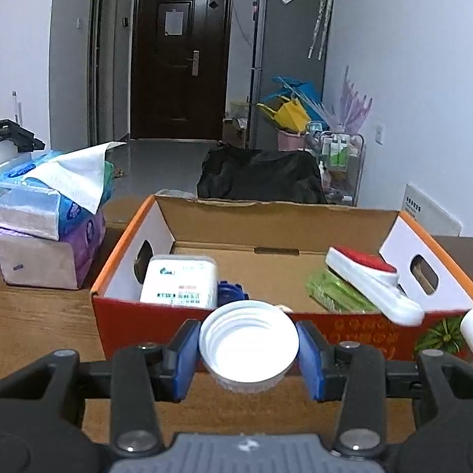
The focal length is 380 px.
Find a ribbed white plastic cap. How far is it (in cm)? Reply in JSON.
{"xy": [249, 345], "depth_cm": 13.7}
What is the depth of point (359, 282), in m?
0.325
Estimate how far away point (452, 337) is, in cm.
28.8
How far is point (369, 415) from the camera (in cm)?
6.8
